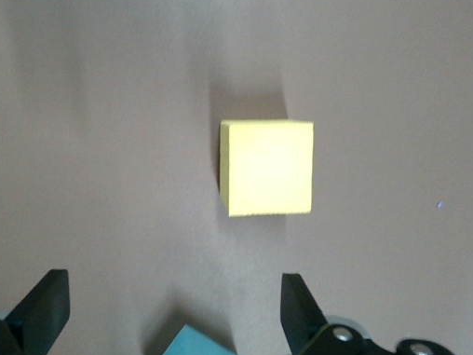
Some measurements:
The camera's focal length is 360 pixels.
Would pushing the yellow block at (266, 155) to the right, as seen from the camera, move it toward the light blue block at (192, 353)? no
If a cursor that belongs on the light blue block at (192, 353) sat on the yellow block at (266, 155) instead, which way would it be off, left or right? right
